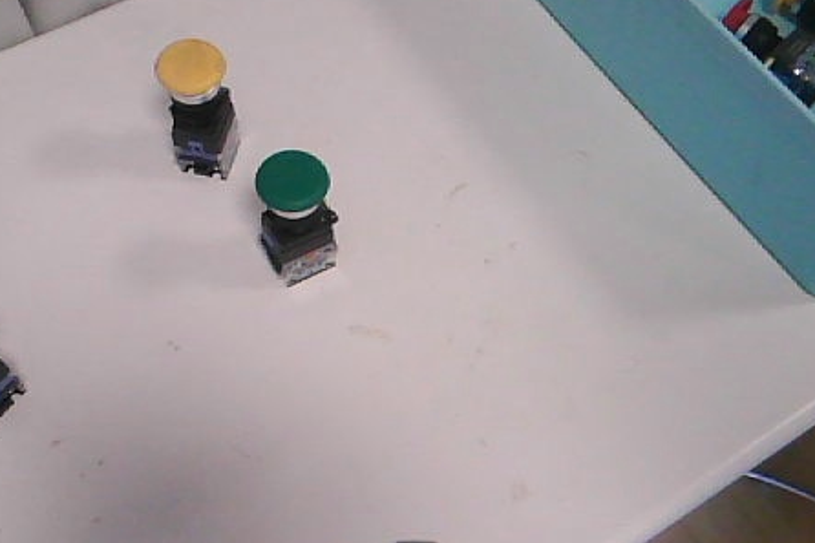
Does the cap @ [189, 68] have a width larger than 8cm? nope
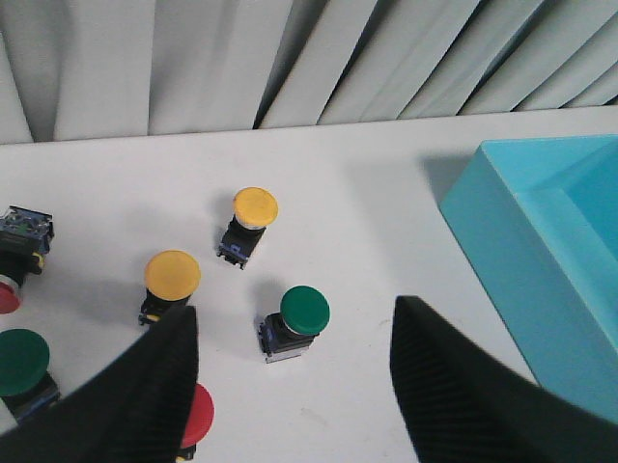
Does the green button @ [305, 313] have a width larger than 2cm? yep
